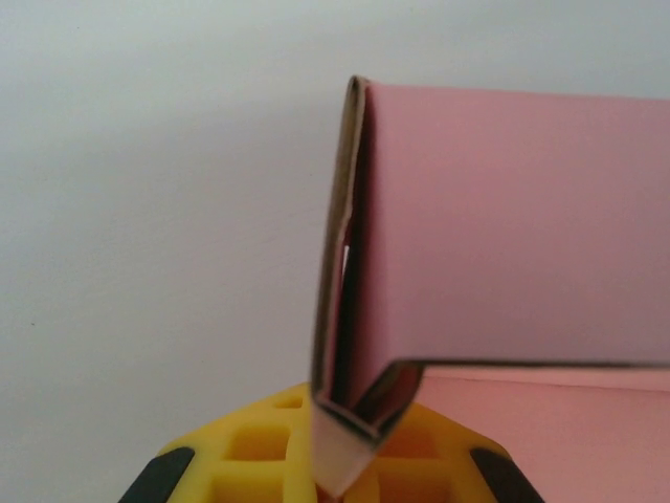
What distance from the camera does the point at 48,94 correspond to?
254mm

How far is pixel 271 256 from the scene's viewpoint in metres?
0.25

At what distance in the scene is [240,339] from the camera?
9.18 inches

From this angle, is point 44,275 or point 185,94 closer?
point 44,275

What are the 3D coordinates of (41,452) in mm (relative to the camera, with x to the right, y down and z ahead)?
(-143, 99, 200)

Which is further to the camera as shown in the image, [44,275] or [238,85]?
[238,85]

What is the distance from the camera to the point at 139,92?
0.27 meters

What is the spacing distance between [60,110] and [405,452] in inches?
11.17

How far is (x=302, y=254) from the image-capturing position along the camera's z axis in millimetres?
254

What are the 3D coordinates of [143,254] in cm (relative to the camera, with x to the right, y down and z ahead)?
(-10.9, 0.1, 23.7)

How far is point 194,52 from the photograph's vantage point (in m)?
0.28

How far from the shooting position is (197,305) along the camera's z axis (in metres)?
0.23

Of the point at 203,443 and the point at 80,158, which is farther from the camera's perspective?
the point at 80,158

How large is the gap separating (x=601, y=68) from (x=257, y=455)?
42.0 cm

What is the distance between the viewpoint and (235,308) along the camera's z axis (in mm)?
237

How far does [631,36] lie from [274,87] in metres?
0.34

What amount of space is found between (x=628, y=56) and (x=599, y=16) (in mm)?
46
